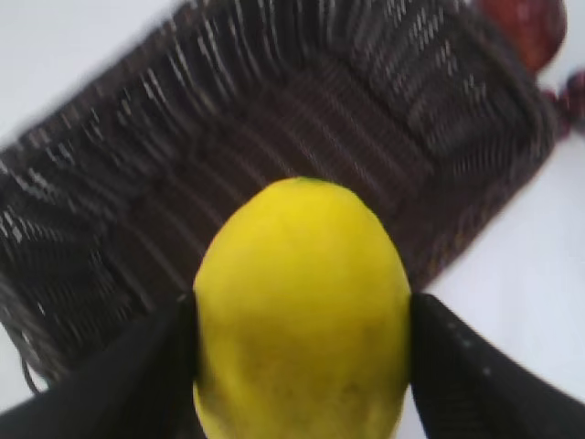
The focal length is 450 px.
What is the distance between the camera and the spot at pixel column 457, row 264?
Close to 35.5 centimetres.
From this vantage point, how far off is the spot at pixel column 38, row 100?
The spot at pixel column 38, row 100 sits about 40.3 centimetres away.
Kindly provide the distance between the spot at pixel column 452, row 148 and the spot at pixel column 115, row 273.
Looks like 28.3 centimetres.
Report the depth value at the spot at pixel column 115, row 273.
Close to 33.8 centimetres.
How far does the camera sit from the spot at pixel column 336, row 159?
About 38.1 centimetres from the camera.
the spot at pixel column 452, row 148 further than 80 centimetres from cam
no
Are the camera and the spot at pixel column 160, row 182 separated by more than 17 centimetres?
yes
